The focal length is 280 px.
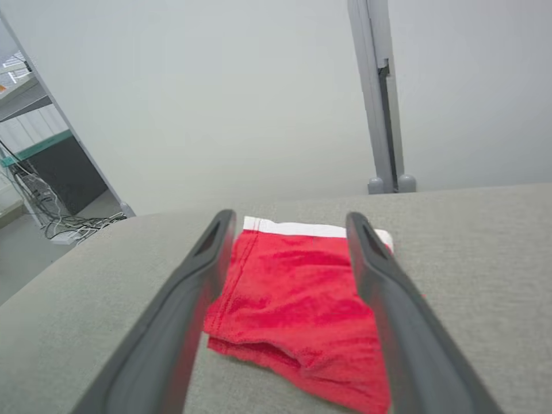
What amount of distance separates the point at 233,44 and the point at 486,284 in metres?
0.65

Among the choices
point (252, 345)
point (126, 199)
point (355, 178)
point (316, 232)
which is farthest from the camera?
point (126, 199)

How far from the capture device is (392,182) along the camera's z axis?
66.4cm

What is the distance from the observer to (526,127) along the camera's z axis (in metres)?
0.49

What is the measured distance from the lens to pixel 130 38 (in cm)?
72.3

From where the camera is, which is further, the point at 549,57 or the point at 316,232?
the point at 549,57

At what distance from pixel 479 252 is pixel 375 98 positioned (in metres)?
0.43

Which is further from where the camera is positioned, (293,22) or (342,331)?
(293,22)

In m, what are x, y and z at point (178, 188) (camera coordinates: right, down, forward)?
(-0.329, -0.065, 0.977)

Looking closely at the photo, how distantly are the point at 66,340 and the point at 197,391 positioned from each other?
206mm

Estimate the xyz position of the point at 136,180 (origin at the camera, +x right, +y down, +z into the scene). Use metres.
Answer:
(-0.500, -0.098, 1.041)

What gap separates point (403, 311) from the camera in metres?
0.07

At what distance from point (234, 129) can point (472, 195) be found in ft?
1.91

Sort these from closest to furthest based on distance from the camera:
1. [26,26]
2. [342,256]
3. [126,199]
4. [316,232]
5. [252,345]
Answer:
[252,345], [342,256], [316,232], [26,26], [126,199]

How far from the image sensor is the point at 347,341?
17.4cm

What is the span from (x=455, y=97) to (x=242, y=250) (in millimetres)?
511

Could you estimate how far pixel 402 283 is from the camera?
0.07 meters

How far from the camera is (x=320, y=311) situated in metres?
0.20

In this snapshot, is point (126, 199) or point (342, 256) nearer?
point (342, 256)

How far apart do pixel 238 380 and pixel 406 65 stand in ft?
1.89

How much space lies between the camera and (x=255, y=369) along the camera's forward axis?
0.726 feet

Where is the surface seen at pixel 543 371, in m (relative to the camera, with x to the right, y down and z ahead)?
(0.164, 0.101, 0.156)

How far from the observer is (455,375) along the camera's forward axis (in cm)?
5.0
